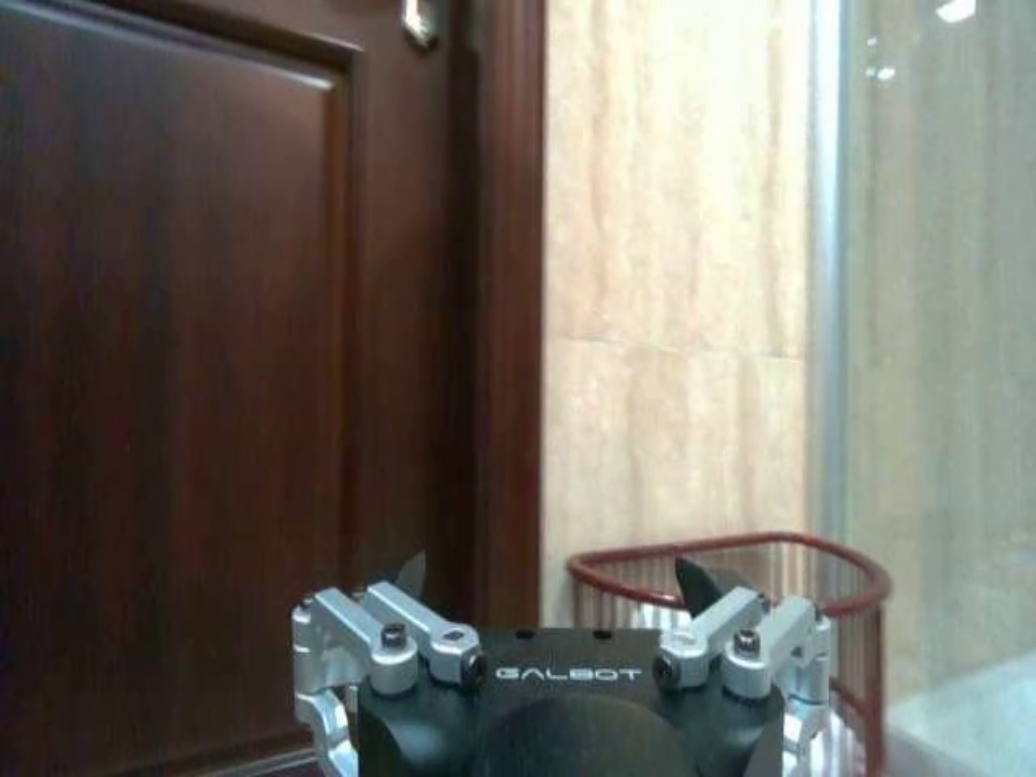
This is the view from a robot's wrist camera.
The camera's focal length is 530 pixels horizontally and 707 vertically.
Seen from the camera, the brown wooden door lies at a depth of 597mm.
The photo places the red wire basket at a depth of 572mm.
